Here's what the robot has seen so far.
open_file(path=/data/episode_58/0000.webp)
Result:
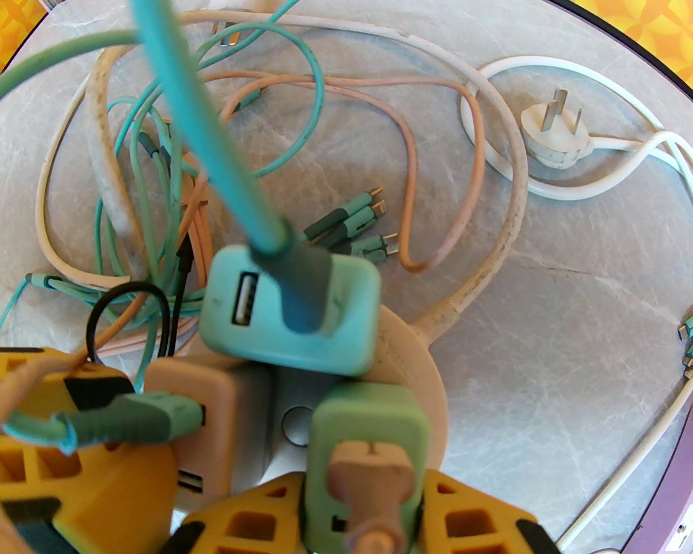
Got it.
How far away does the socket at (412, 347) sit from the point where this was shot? 10.1 centimeters.
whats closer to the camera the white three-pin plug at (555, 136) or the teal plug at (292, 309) The teal plug.
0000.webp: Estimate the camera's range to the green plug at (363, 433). 6.9 centimeters.
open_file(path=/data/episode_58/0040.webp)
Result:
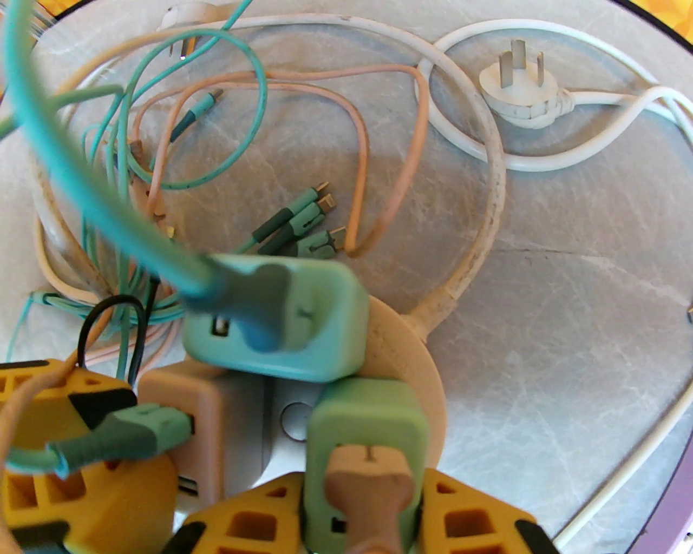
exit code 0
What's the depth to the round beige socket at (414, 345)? 10.0 centimeters.
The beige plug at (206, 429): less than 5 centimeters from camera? Nope.
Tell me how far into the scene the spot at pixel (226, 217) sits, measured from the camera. 15.8 centimeters.
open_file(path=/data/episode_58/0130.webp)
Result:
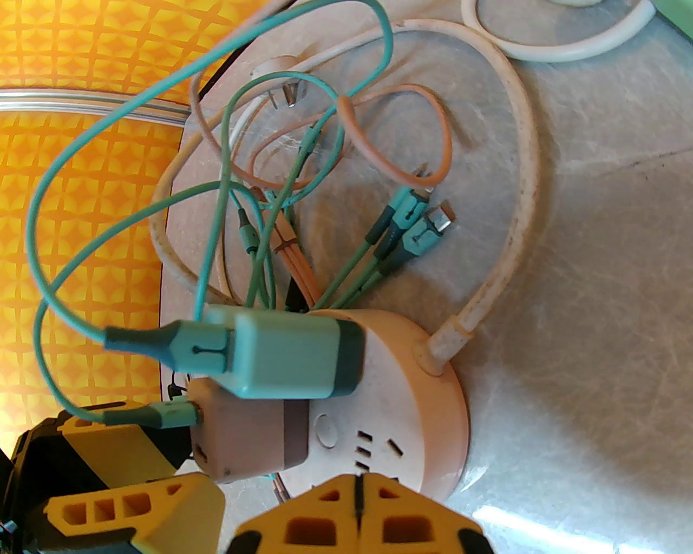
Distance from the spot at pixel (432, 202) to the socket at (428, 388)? 7.4 centimeters.
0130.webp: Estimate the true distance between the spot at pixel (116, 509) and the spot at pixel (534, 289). 14.8 centimeters.
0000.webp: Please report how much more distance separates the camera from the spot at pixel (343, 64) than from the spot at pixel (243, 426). 8.3 centimeters.
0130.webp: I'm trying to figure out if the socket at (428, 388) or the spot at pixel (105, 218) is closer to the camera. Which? The socket at (428, 388).
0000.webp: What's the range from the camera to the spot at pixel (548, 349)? 14.8 centimeters.
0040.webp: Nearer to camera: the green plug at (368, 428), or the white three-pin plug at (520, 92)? The green plug.
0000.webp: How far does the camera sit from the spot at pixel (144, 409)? 6.1 centimeters.
